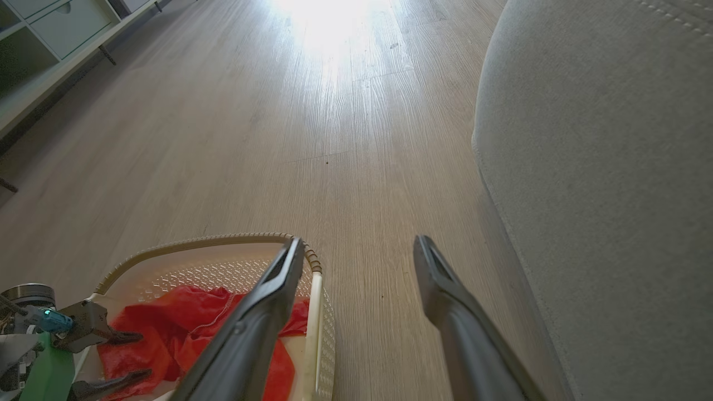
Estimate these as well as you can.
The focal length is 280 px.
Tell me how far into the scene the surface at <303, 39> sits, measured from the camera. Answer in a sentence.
From where the picture was taken, the surface at <303, 39> is about 1.046 metres away.
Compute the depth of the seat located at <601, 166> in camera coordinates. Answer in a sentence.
Seen from the camera, the seat located at <601, 166> lies at a depth of 0.172 metres.
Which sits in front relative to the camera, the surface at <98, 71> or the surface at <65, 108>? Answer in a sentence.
In the comparison between the surface at <98, 71> and the surface at <65, 108>, the closer to the camera is the surface at <65, 108>.
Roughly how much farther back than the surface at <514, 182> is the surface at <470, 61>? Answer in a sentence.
Relative to the camera, the surface at <470, 61> is deeper than the surface at <514, 182> by 0.437 metres.
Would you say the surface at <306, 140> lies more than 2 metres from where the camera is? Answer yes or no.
no
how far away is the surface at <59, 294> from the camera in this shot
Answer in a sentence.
From the viewpoint of this photo, the surface at <59, 294> is 0.527 metres away.
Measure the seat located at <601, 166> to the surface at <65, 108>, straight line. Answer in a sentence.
The direct distance between the seat located at <601, 166> and the surface at <65, 108> works out to 1.816 metres.
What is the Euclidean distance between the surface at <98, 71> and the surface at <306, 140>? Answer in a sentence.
From the surface at <98, 71> to the surface at <306, 140> it is 1.536 metres.
